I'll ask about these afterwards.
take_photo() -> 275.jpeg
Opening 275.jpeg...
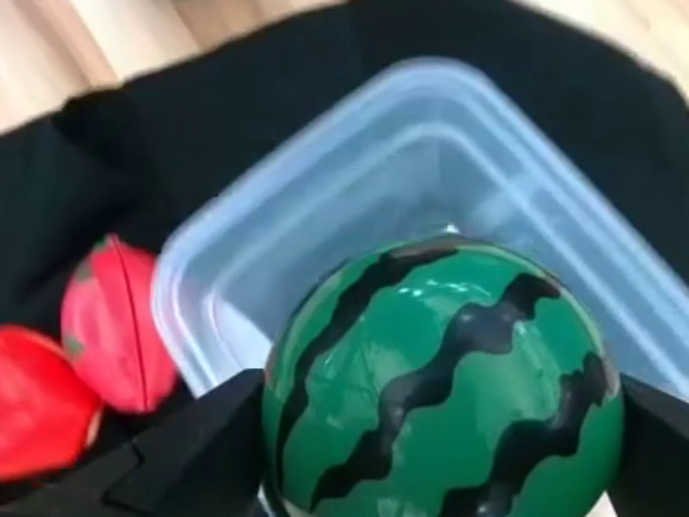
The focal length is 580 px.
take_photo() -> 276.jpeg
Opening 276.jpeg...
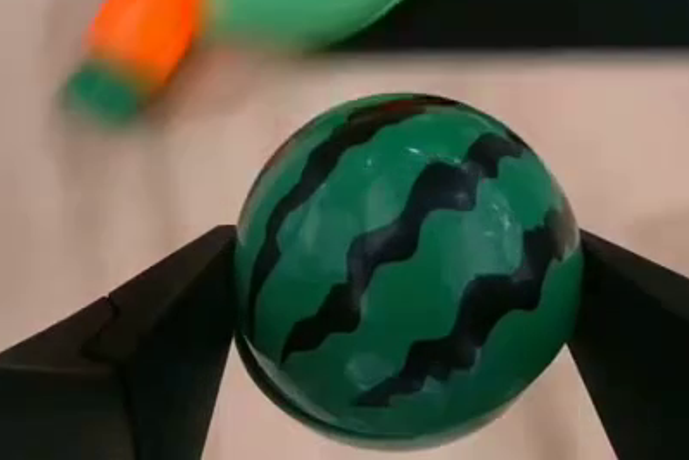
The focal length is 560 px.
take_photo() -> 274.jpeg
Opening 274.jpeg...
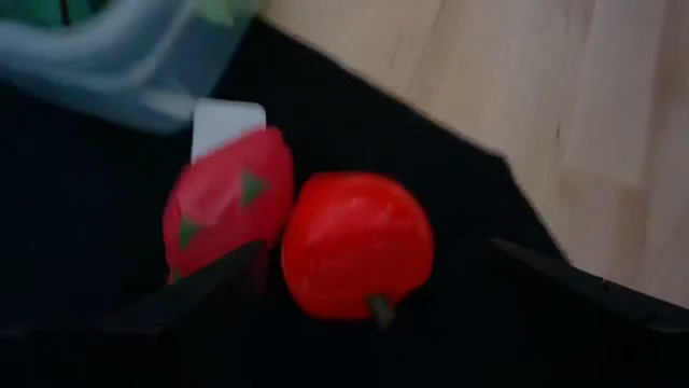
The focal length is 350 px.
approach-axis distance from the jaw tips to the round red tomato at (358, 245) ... 0.009 m.
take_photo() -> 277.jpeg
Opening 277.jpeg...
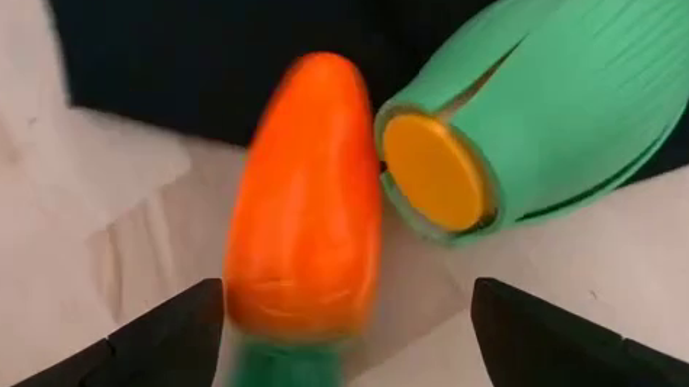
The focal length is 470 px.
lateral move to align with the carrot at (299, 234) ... Left: 0.013 m.
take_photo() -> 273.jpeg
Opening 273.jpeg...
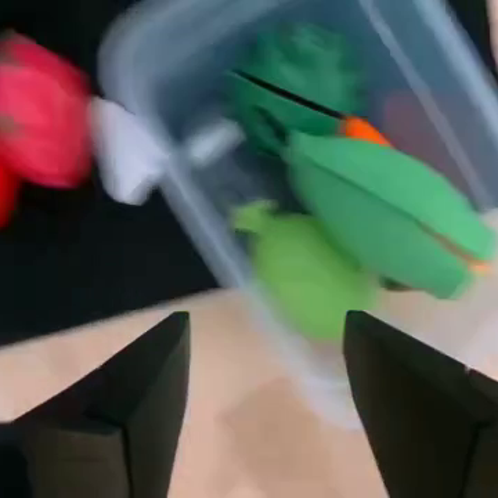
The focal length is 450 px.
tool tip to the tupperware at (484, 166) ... 0.141 m.
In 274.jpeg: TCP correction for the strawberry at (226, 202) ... Left: 0.054 m; up: 0.010 m.
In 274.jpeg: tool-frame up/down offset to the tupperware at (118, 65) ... Up: 0.057 m.
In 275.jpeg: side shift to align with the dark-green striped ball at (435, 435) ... Left: 0.004 m.
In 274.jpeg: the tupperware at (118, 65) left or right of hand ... Left.
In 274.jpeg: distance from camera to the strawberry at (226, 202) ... 0.127 m.
